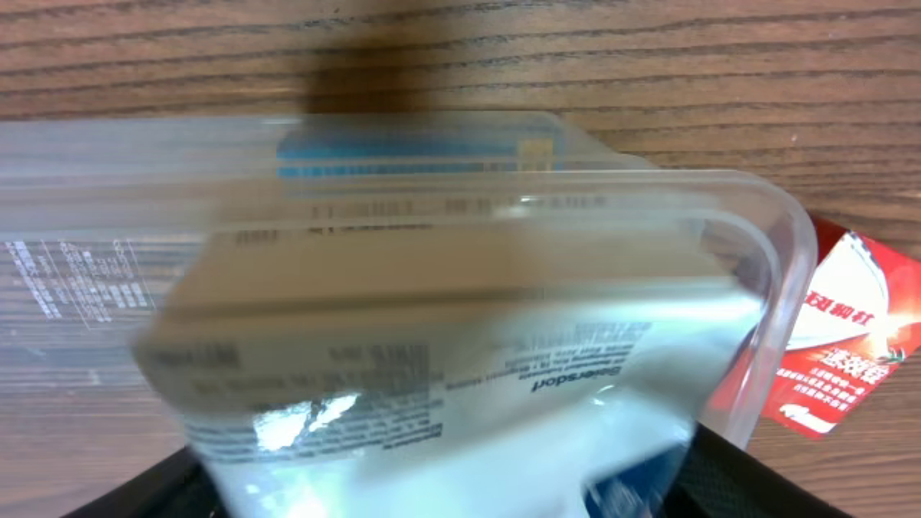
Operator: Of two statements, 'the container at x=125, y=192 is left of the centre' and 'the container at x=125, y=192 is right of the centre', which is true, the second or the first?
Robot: The first.
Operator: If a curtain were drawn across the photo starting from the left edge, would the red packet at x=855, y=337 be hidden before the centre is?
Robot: No.
